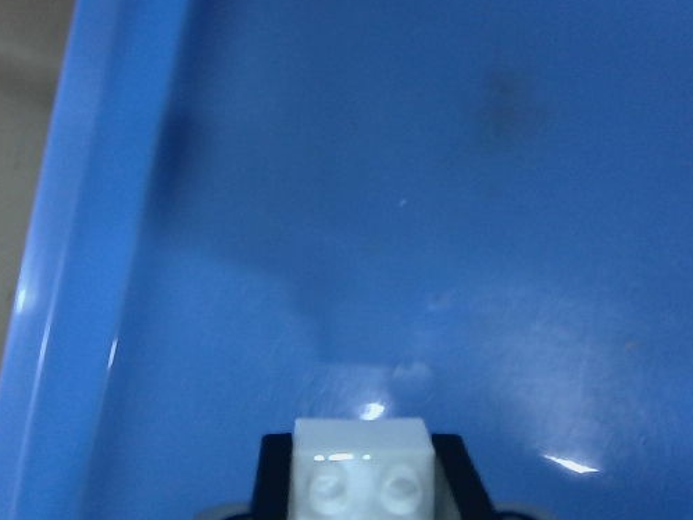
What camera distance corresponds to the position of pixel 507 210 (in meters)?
0.217

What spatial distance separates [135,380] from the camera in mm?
230

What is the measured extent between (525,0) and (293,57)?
77 millimetres

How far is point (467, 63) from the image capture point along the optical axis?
0.210m

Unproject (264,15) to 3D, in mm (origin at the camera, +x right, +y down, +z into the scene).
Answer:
(-27, -81, 210)

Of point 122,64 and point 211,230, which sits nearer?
point 122,64

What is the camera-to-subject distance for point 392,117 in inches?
8.42

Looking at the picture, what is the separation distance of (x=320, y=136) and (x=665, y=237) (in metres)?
0.119

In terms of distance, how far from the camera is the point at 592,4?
0.207 m

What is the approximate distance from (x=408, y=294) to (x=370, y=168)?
4.5cm

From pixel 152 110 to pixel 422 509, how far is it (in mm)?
152

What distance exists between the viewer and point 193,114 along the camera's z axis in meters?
0.216

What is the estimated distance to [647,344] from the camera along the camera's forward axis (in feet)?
0.728

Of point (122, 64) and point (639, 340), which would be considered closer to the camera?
point (122, 64)

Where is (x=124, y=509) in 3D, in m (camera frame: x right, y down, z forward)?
(-0.082, 0.092, 0.237)

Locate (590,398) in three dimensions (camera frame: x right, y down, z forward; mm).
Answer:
(83, 47, 225)

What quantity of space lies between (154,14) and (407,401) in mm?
156

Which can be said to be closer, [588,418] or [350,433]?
[350,433]

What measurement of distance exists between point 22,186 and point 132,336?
66 mm

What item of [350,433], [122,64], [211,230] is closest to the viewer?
[350,433]

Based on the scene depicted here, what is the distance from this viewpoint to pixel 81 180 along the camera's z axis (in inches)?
7.64

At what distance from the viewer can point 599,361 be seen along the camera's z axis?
223mm

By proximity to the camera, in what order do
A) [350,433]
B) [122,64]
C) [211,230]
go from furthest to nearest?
1. [211,230]
2. [122,64]
3. [350,433]
